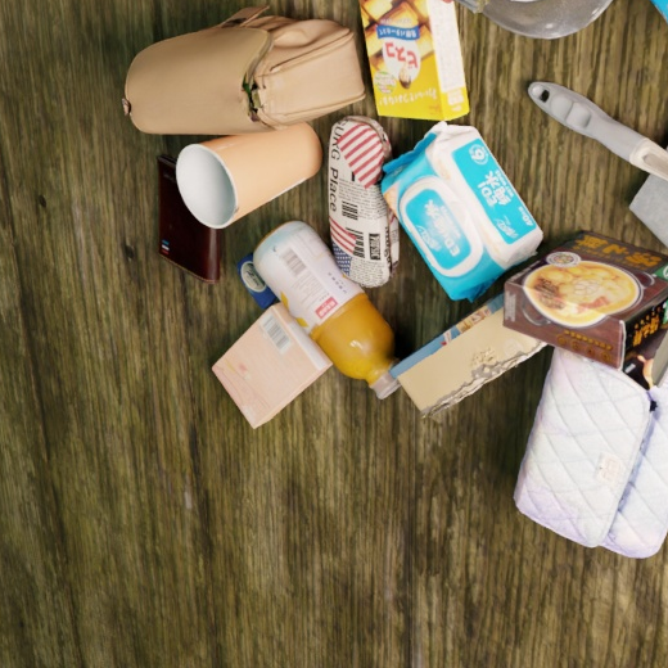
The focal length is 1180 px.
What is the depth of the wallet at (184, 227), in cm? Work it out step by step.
Edges: (160, 156), (216, 281)
Physical span ≈ 14.8 cm
Span in pixels = √((216 − 160)² + (281 − 156)²) = 137 px
Distance = focal length × physical span ÷ span in pixels = 1180 × 14.8 ÷ 137 = 127.5 cm
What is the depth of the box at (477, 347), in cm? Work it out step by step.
Edges: (420, 411), (529, 336)
Physical span ≈ 11.3 cm
Span in pixels = √((529 − 420)² + (411 − 336)²) = 132 px
Distance = focal length × physical span ÷ span in pixels = 1180 × 11.3 ÷ 132 = 101.0 cm
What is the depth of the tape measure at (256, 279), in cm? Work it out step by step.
Edges: (241, 259), (269, 307)
Physical span ≈ 5.7 cm
Span in pixels = √((269 − 241)² + (307 − 259)²) = 56 px
Distance = focal length × physical span ÷ span in pixels = 1180 × 5.7 ÷ 56 = 120.1 cm
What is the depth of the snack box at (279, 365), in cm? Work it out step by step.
Edges: (233, 402), (309, 336)
Physical span ≈ 10.7 cm
Span in pixels = √((309 − 233)² + (402 − 336)²) = 101 px
Distance = focal length × physical span ÷ span in pixels = 1180 × 10.7 ÷ 101 = 125.0 cm
